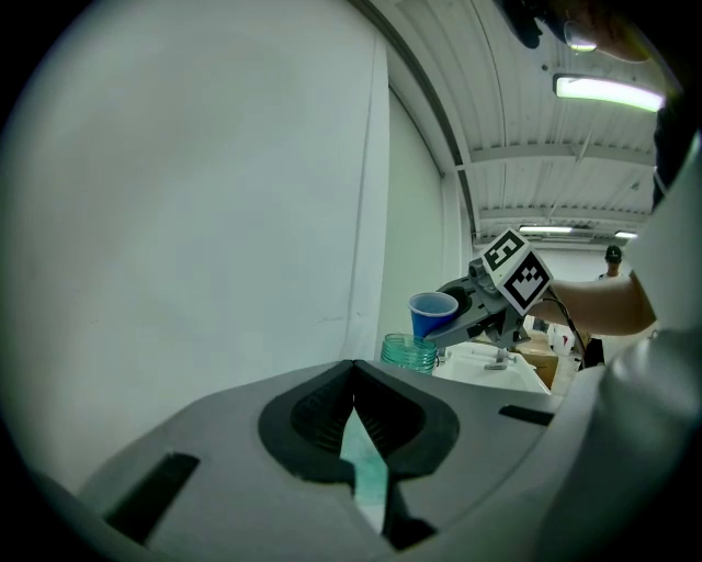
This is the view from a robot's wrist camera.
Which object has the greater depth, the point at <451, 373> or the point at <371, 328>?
The point at <451, 373>
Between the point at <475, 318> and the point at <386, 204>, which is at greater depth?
The point at <386, 204>
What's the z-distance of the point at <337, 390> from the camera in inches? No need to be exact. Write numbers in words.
Three inches
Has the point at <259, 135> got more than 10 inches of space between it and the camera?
Nope
